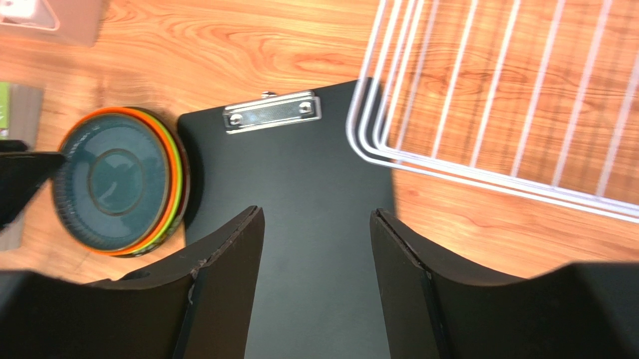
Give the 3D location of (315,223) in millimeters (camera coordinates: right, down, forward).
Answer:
(0, 42, 303)

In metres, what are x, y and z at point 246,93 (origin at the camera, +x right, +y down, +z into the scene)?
(-0.070, -0.086, 0.328)

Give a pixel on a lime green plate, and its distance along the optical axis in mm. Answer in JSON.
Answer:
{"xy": [179, 175], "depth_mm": 315}

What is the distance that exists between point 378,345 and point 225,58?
1.039ft

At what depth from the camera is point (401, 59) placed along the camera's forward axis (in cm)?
29.2

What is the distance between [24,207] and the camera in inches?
10.33

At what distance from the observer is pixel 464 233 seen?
10.73 inches

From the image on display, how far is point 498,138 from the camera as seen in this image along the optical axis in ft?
0.89

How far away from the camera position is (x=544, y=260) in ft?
0.84

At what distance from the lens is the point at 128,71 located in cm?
36.4

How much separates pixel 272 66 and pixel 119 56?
0.19 metres

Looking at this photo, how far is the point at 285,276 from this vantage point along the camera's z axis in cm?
30.7

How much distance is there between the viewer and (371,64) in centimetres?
29.8

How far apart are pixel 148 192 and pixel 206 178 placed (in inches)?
2.26

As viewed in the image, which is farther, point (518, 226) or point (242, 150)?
point (242, 150)

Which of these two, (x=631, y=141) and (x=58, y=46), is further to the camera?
(x=58, y=46)

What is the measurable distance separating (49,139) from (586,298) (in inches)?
19.84
